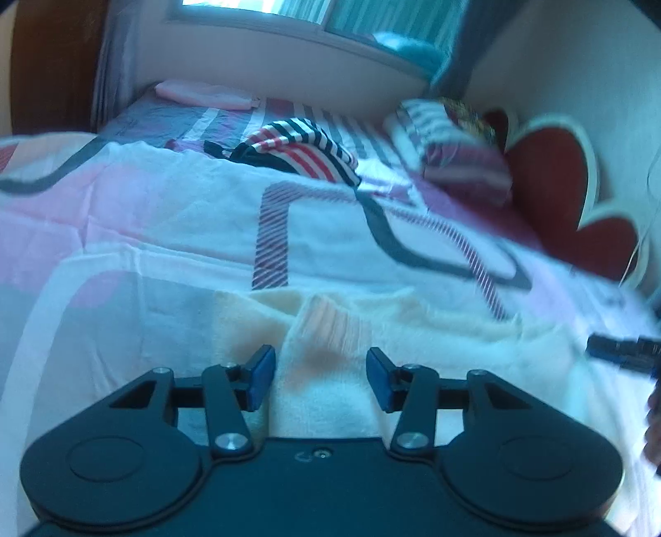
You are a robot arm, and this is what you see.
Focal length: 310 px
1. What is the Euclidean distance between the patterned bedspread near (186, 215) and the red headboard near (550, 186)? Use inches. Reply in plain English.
Estimated: 62.2 inches.
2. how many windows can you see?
there's one window.
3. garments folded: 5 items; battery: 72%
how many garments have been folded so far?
5 items have been folded.
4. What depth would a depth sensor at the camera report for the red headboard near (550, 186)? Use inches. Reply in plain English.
It's 45.3 inches away.
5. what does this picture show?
a gripper is held over a cream knitted garment lying on a bed with a patterned cover.
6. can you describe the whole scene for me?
it's a bedroom with a bed covered in a patterned spread, and a cream knit garment is laid out on it in front of a dark gripper. further back there are pillows and a striped cloth, with a curtained window behind them. a red headboard with a pale curved border is on the right.
